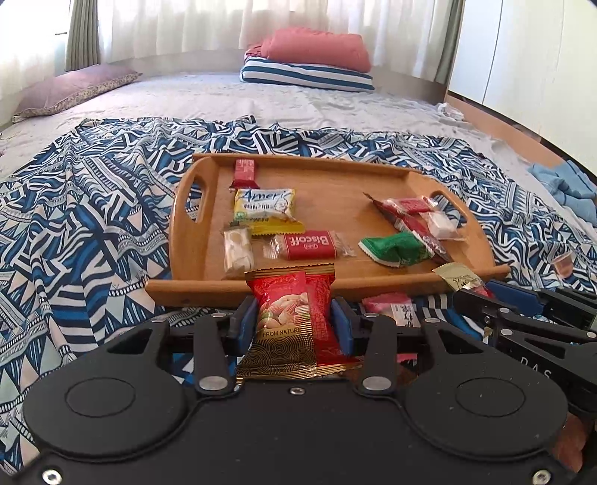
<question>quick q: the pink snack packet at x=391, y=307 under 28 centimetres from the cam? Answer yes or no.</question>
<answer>Yes.</answer>
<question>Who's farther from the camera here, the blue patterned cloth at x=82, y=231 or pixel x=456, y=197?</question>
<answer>Pixel x=456, y=197.</answer>
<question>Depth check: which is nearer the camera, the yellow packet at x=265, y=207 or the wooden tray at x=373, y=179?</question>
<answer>The yellow packet.</answer>
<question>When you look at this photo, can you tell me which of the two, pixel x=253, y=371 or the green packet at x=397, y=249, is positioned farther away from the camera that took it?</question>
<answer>The green packet at x=397, y=249.</answer>
